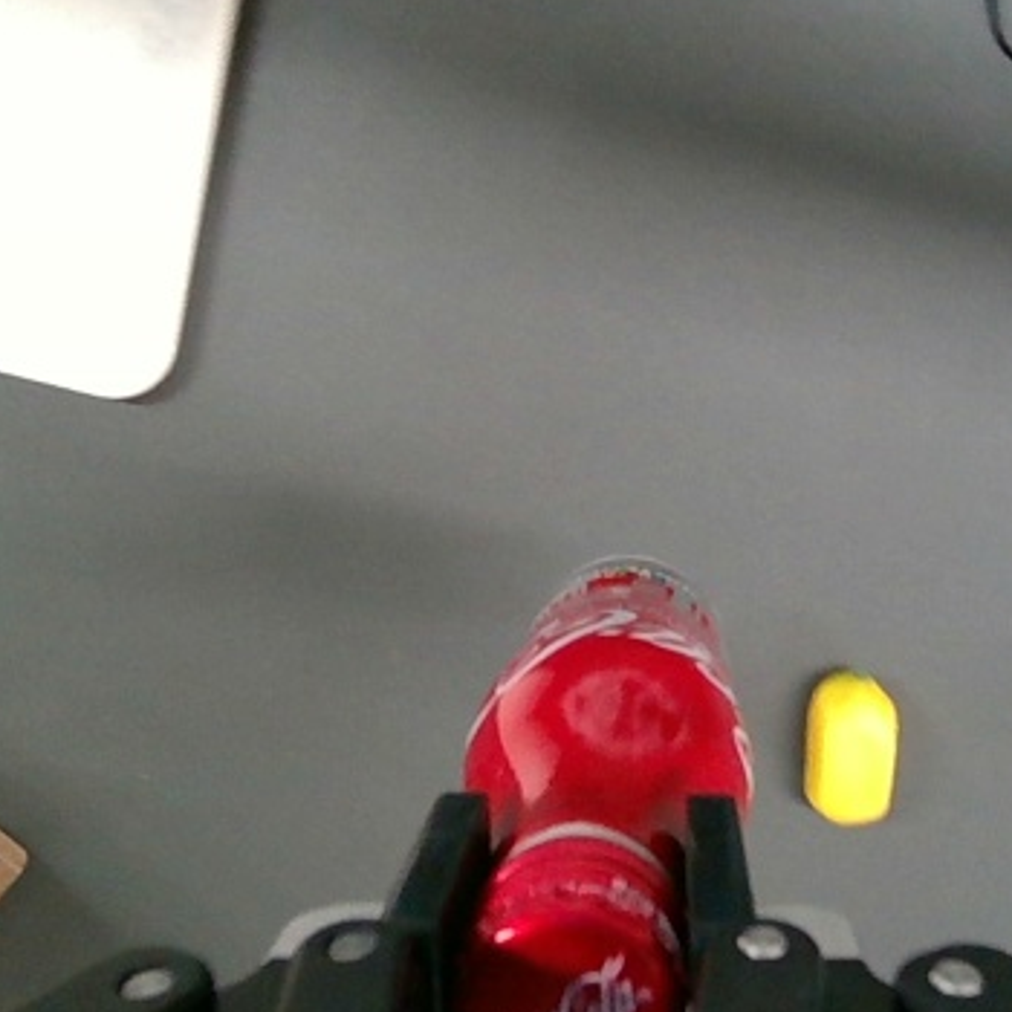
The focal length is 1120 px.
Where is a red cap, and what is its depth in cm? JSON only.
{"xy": [573, 964], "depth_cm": 11.7}
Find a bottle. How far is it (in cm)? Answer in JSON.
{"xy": [605, 727], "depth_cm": 16.1}
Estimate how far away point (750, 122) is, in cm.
56.3
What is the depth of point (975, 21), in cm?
55.3
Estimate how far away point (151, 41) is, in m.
0.560
